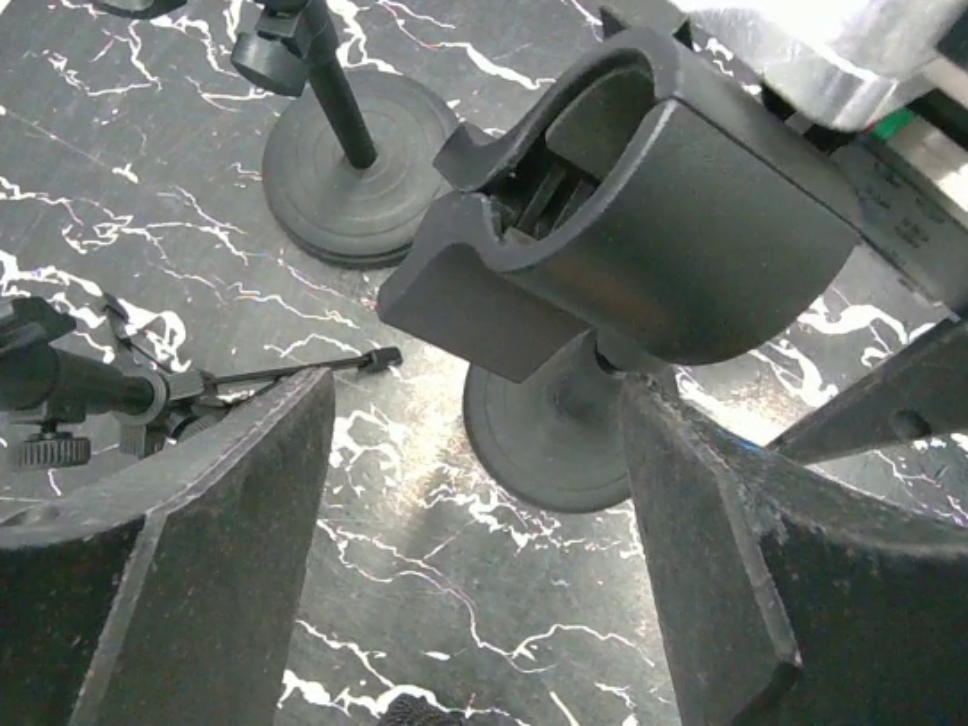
How far is the round-base stand at x=348, y=216 laterally from where the fingertips are (cm)? Roughly is fine. Answer in a sentence.

It's 7 cm to the left.

How much approach distance remains between the fingertips and the round-base stand at x=348, y=216 (cm)? Roughly is fine. Tell me briefly.

19 cm ahead.

